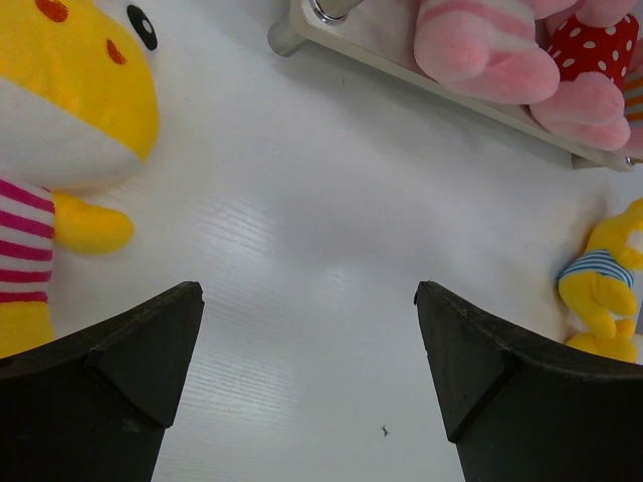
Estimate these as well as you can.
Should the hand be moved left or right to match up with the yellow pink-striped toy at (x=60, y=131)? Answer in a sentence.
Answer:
Relative to the end effector, the yellow pink-striped toy at (x=60, y=131) falls on the left.
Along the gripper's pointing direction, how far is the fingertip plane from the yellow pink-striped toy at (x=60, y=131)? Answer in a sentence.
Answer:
Counting only the direction the gripper points, the yellow pink-striped toy at (x=60, y=131) is ahead of the jaw tips by 0.061 metres.
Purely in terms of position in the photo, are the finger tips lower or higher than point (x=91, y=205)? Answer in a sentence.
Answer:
The finger tips are lower in the photo.
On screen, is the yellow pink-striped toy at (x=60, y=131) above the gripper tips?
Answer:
Yes.
